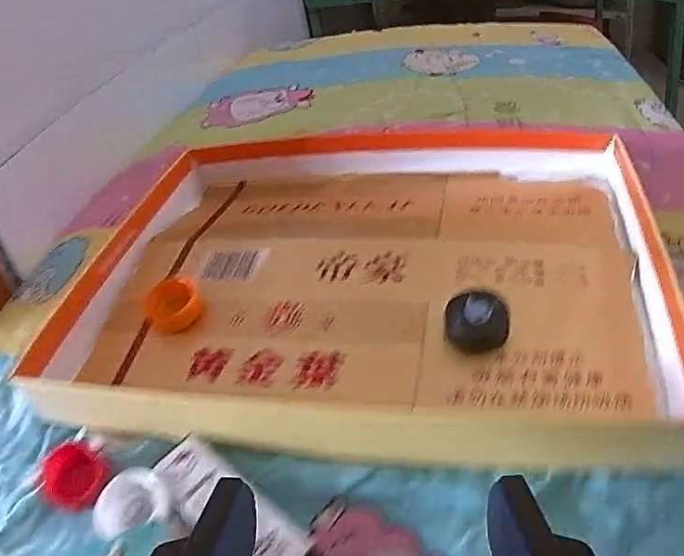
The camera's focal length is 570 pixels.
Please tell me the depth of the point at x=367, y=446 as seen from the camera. 20.3cm or so.
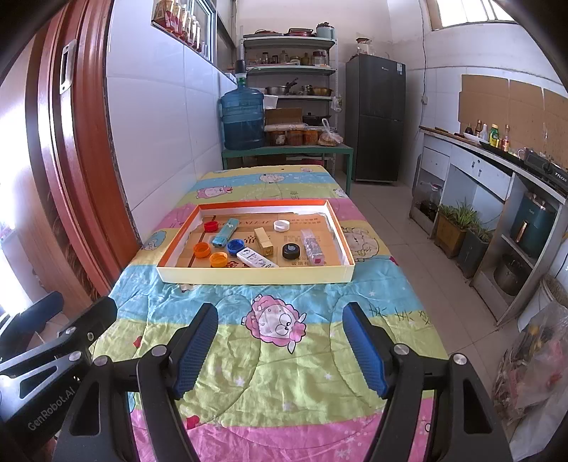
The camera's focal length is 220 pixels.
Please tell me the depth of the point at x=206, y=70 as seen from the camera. 75.4cm or so.
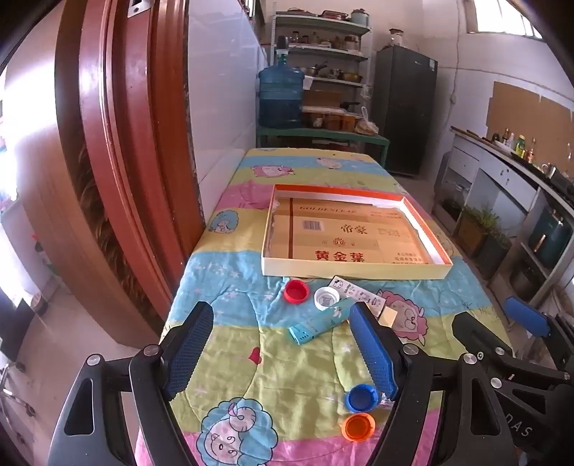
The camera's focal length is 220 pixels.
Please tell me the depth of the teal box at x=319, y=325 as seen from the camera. 22.7cm or so.
